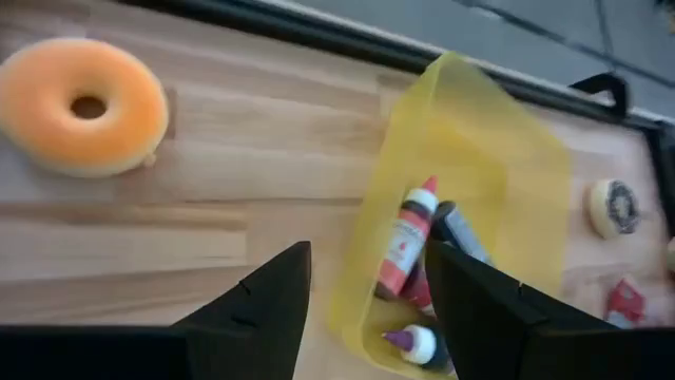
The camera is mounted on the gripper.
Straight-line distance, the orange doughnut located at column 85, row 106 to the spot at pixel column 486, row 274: 23.1 cm.
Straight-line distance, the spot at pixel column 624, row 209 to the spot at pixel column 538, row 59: 208.5 cm.
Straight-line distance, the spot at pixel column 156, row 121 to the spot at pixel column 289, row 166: 10.0 cm.
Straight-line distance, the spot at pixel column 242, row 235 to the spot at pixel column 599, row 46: 339.0 cm.
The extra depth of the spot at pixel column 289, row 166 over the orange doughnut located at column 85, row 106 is 7.5 cm.
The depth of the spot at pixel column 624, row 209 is 46.0 cm.
